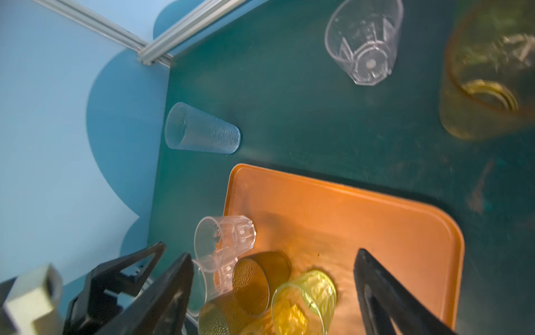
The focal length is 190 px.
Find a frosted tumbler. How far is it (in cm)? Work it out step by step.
Location: (194, 130)
Endpoints: (194, 150), (210, 114)
Span in pixels = √((210 − 194)² + (150 − 114)²) = 39 px
Physical span ≈ 7.2 cm
Distance = focal length × physical span ÷ span in pixels = 190 × 7.2 ÷ 39 = 35.1 cm
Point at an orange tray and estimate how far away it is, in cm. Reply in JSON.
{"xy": [315, 219], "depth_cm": 31.1}
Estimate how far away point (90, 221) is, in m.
0.569
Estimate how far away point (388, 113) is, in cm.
27.1
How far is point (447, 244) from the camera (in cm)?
21.7
